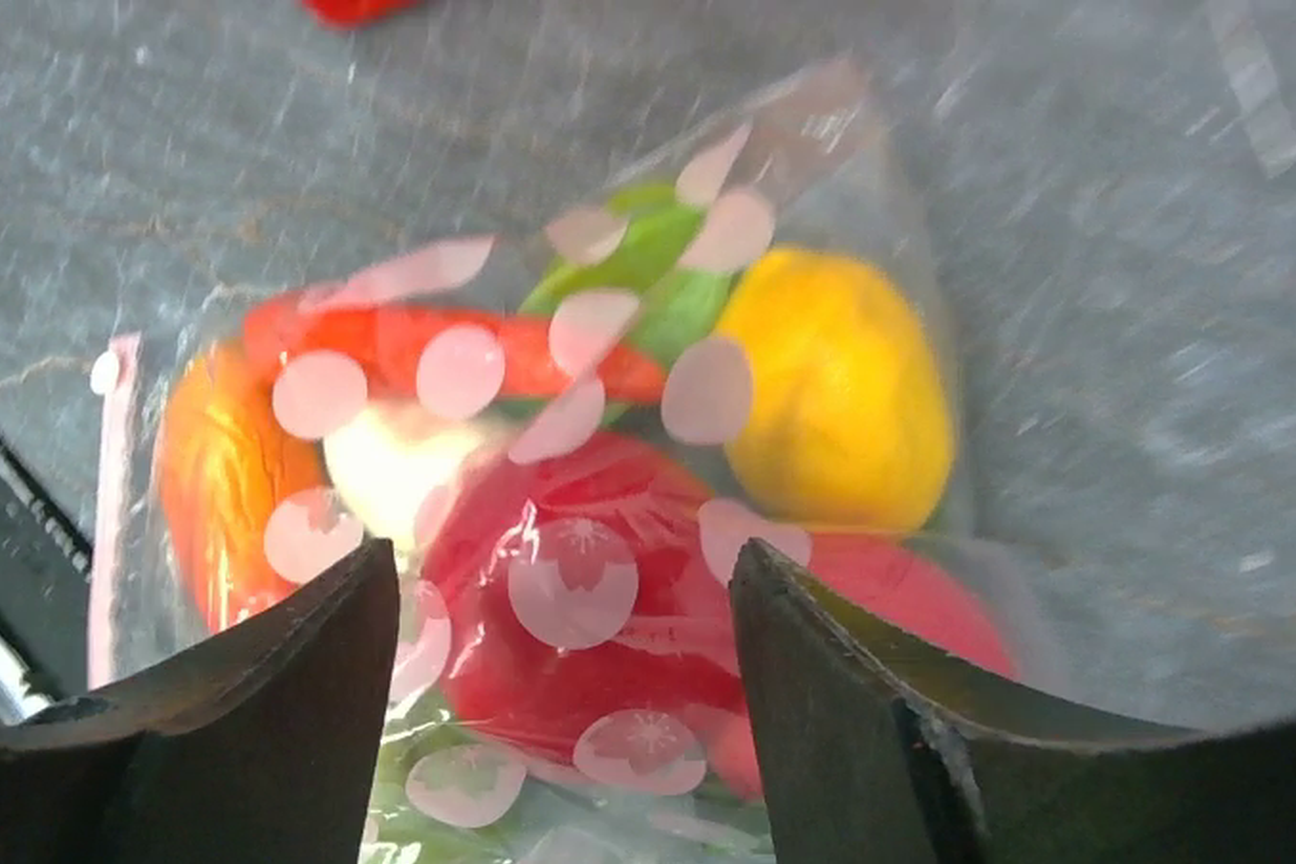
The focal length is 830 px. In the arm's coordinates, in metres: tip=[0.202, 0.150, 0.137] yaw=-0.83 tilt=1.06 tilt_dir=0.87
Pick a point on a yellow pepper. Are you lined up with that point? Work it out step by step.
Yellow pepper: at (838, 453)
Spot straight below the gripper: (594, 560)
Error right in the picture ≈ 0.053 m
Error up in the picture ≈ 0.027 m
Picture right, in the arm's axes = (cos(yaw), sin(yaw)) = (cos(-0.83), sin(-0.83)) = (0.675, -0.738)
Picture up, in the arm's axes = (-sin(yaw), cos(yaw)) = (0.738, 0.675)
Move = error right × picture right + error up × picture up = 0.053 × (0.675, -0.738) + 0.027 × (0.738, 0.675) = (0.056, -0.021) m
New position = tip + move = (0.202, 0.150) + (0.056, -0.021) = (0.258, 0.129) m
Length of the move = √(0.056² + (-0.021)²) = 0.060 m
Lined up (within 0.02 m)? 0.060 ≥ 0.02, so no
